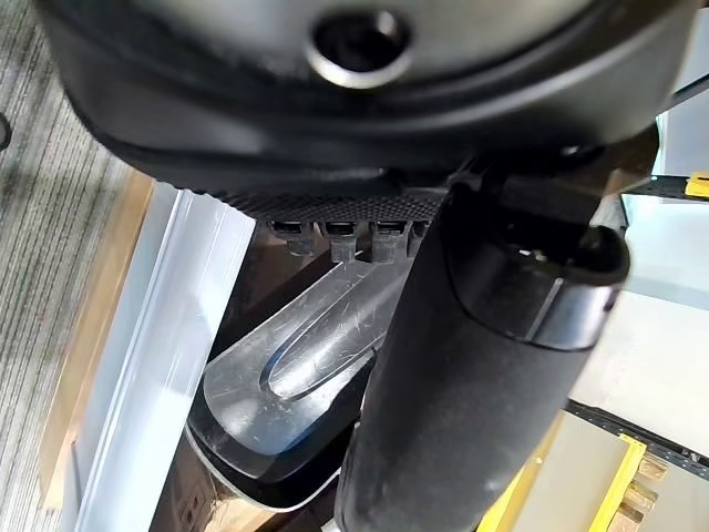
(1) Say the depth of the point at (359, 487).
[A] 10 cm
[B] 15 cm
[C] 4 cm
[D] 6 cm
Solution: A
(2) The point at (445, 169) is less than 11 cm from camera, true?
[A] Yes
[B] No
Solution: A
(3) What is the true 3D distance from the point at (50, 371) to the point at (417, 169)?
[A] 168 cm
[B] 39 cm
[C] 81 cm
Solution: C
(4) Quick one: depth of the point at (11, 153)?
[A] 50 cm
[B] 85 cm
Solution: A
